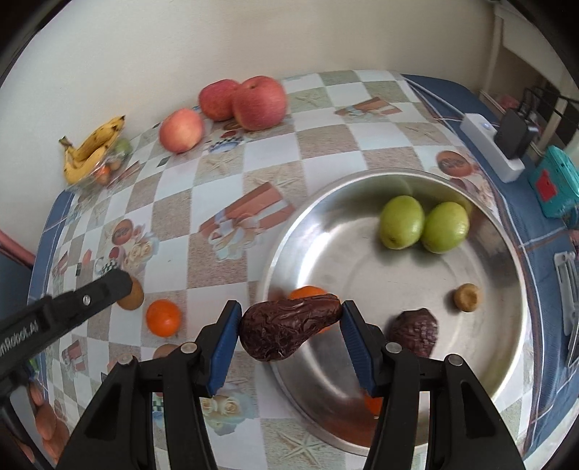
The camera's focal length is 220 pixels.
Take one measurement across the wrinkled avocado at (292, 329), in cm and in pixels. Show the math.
Actual size ≈ 2.7 cm
Endpoints: (281, 296), (299, 347)
Apparent size = √((299 − 281)² + (347 − 296)²) = 54 px
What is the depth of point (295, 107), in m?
0.290
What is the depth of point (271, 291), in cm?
15.6
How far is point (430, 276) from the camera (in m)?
0.162
